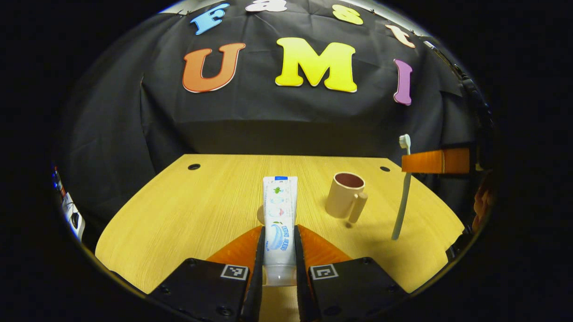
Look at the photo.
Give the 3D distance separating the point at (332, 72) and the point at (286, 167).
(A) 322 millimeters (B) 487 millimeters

B

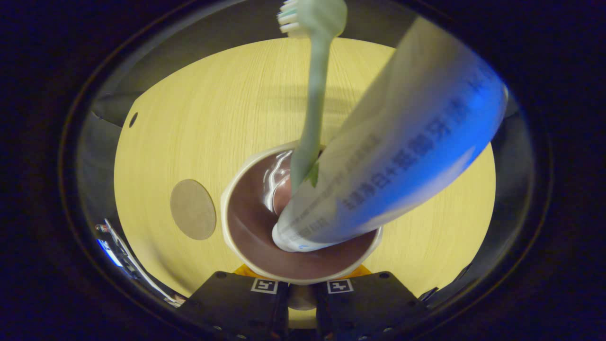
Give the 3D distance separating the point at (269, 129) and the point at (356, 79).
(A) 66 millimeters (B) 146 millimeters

B

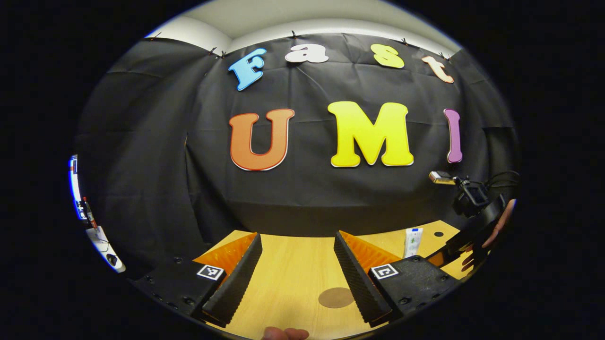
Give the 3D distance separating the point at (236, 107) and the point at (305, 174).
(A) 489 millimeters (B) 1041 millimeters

A

